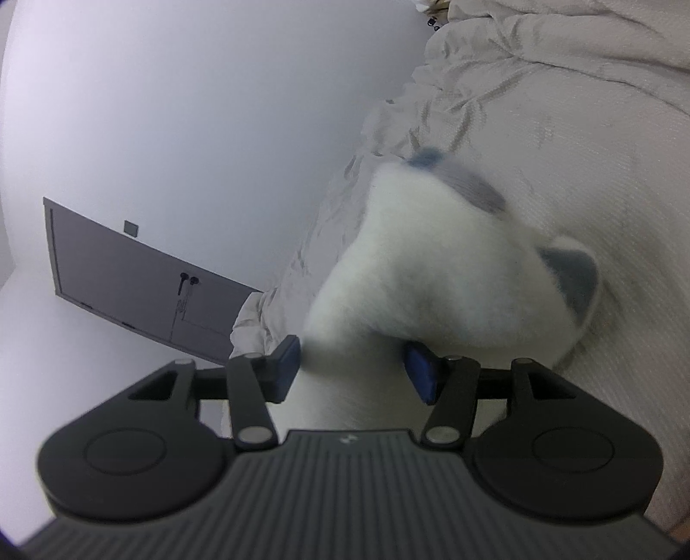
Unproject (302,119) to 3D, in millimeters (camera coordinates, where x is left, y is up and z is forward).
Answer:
(178, 597, 1177)

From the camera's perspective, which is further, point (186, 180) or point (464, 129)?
point (186, 180)

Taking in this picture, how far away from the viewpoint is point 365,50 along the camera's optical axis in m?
1.01

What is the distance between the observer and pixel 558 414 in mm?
53

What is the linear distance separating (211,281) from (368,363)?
5.618ft

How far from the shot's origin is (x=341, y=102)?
3.754 feet

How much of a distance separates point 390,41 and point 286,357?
126.9 cm

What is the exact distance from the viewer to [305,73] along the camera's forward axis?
3.477 ft

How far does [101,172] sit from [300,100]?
104.6 centimetres

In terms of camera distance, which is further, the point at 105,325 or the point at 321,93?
the point at 105,325

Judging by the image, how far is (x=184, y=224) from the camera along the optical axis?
1.43 meters

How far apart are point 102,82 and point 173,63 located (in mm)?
376

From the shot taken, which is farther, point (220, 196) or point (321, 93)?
point (220, 196)

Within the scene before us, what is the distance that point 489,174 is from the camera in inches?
13.38

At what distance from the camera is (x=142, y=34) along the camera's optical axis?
0.83 m

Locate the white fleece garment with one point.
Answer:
[440, 276]

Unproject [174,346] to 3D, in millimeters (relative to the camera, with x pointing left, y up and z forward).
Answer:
(1219, -548, 1988)

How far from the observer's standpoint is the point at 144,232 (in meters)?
1.43
